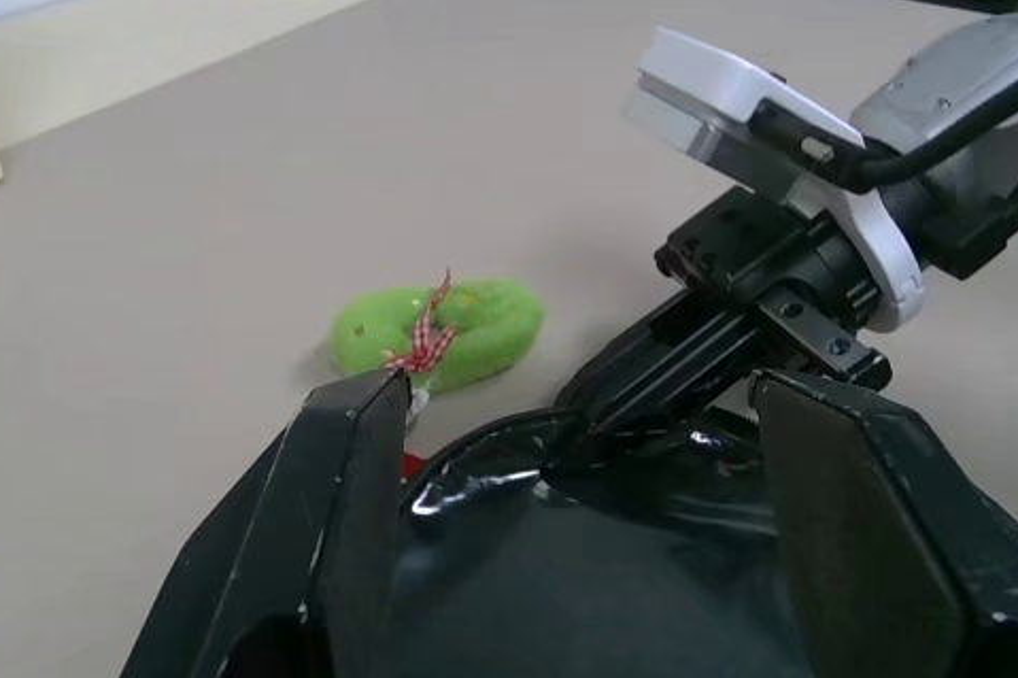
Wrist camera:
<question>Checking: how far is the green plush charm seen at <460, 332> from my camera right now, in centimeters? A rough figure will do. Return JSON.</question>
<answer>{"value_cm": 31}</answer>
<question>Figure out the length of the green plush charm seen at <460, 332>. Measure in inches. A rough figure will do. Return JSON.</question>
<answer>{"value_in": 3}</answer>
